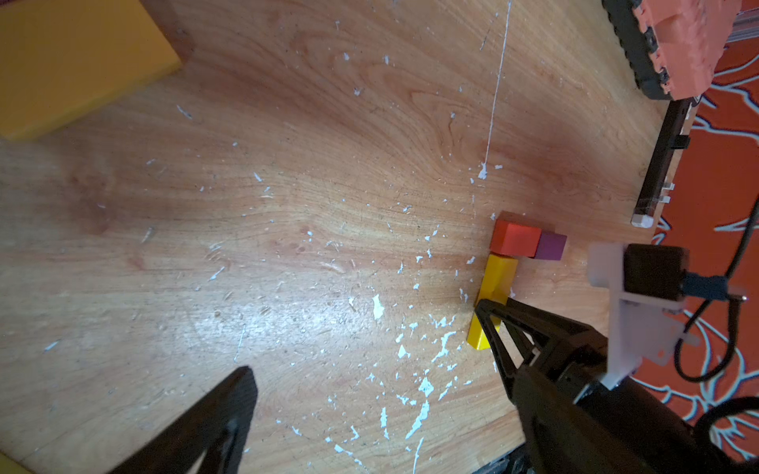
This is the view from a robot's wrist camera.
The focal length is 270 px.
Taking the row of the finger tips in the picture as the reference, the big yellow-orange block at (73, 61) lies above it.
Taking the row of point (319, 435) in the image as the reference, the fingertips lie above it.
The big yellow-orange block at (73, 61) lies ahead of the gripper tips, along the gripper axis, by 4.3 centimetres.
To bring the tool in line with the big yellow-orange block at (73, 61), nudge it left.
